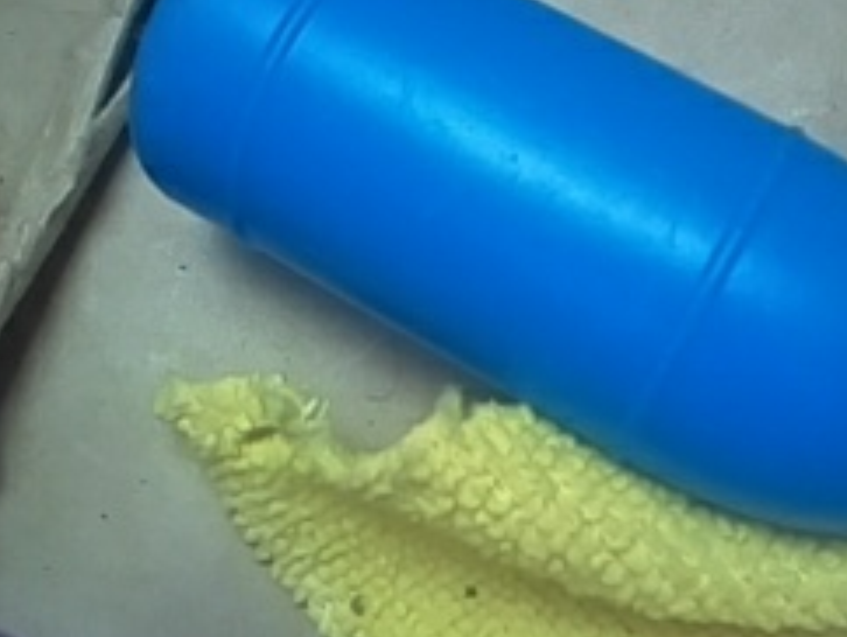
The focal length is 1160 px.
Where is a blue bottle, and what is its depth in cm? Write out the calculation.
Location: (631, 250)
Edge pixels: (641, 467), (822, 151)
Size in the image = √((822 − 641)² + (467 − 151)²) = 364 px
Physical size ≈ 3.3 cm
Distance from the camera = focal length × physical size / size in the image = 1160 × 3.3 / 364 = 10.5 cm
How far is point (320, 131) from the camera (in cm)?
10.4
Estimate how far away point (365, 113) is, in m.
0.103
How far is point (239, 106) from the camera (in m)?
0.105
